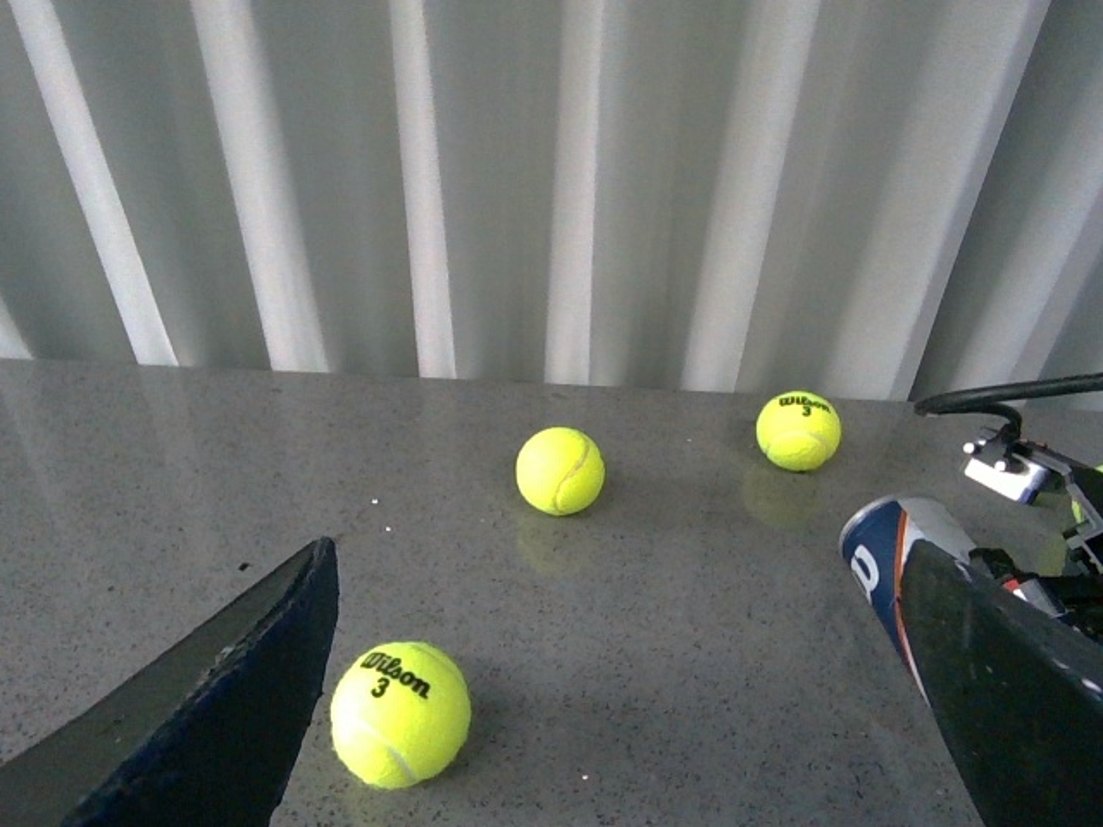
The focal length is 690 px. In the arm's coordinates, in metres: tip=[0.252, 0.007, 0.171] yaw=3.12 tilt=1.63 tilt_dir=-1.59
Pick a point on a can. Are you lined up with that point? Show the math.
Can: pixel (879, 538)
Going straight down, the gripper lands: below the picture
Error right in the picture ≈ 0.185 m
Error up in the picture ≈ 0.242 m
Picture right, in the arm's axes = (cos(yaw), sin(yaw)) = (cos(3.12), sin(3.12)) = (-1.000, 0.022)
Picture up, in the arm's axes = (-sin(yaw), cos(yaw)) = (-0.022, -1.000)
Move = error right × picture right + error up × picture up = 0.185 × (-1.000, 0.022) + 0.242 × (-0.022, -1.000) = (-0.190, -0.238) m
Target = tip + move = (0.252, 0.007) + (-0.190, -0.238) = (0.062, -0.231) m
Distance to move = √((-0.190)² + (-0.238)²) = 0.305 m
Lined up (within 0.02 m)? 0.305 ≥ 0.02, so no
